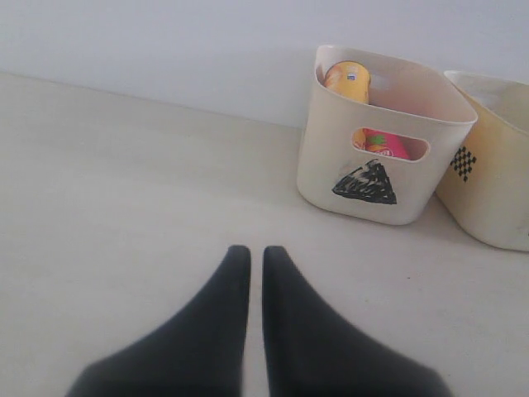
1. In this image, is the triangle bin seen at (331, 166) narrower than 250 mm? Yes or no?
yes
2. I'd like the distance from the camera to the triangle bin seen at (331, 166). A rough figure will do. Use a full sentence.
Seen from the camera, the triangle bin seen at (331, 166) lies at a depth of 45 cm.
